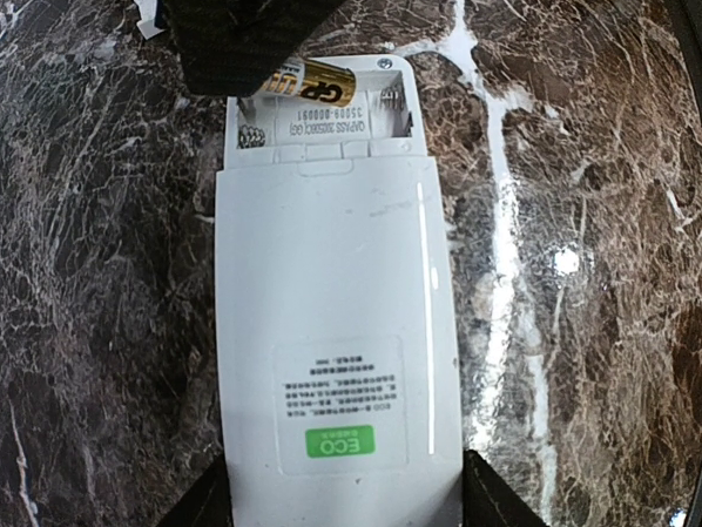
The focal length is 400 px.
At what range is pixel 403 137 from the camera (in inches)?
3.84

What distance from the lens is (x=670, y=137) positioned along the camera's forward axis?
4.54 inches

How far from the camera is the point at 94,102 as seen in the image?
0.384 ft

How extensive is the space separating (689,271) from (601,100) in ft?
0.224

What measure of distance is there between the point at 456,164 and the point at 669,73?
0.390 ft

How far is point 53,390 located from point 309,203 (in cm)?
10.1

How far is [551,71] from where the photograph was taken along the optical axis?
119 mm

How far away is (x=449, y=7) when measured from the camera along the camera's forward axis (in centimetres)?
12.4

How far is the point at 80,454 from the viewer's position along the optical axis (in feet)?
0.313

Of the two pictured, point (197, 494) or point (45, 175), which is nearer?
point (197, 494)

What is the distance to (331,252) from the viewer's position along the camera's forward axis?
9.0 cm

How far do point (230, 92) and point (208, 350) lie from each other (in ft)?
0.217

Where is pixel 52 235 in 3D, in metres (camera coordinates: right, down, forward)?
(-0.099, -0.009, 0.108)

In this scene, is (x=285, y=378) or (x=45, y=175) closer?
(x=285, y=378)

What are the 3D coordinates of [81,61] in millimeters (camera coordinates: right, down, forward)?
(-107, -81, 121)

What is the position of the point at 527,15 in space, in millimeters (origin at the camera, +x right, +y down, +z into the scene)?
(68, -94, 124)

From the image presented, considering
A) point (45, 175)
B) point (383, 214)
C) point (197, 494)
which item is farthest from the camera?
point (45, 175)

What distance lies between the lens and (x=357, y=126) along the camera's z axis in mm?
102

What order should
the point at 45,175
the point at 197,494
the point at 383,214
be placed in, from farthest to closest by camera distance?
the point at 45,175
the point at 383,214
the point at 197,494

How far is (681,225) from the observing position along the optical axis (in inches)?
4.30

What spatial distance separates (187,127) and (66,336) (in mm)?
76

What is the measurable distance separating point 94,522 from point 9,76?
185mm

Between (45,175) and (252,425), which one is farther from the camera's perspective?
(45,175)
